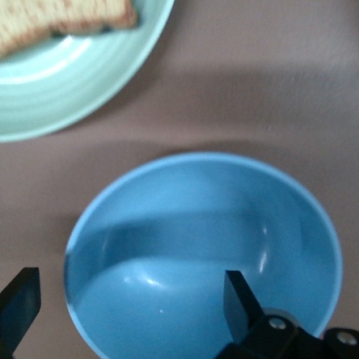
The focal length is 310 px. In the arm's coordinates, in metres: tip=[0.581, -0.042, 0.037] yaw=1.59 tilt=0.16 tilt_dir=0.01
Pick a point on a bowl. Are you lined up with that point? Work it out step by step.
Bowl: pixel (214, 246)
Spot straight below the gripper: (135, 254)
Offset right in the picture ≈ 0.049 m
Offset up in the picture ≈ 0.004 m
Picture right, in the arm's axes = (cos(yaw), sin(yaw)) = (cos(1.59), sin(1.59)) = (-0.019, 1.000)
Picture up, in the arm's axes = (-sin(yaw), cos(yaw)) = (-1.000, -0.019)
Move = offset right · picture right + offset up · picture up = 0.049 · (-0.019, 1.000) + 0.004 · (-1.000, -0.019) = (-0.005, 0.049) m
Goal = tip + move = (0.581, -0.042) + (-0.005, 0.049) = (0.576, 0.007) m
Length of the move = √((-0.005)² + 0.049²) = 0.049 m
Lined up (within 0.02 m)? 0.049 ≥ 0.02, so no
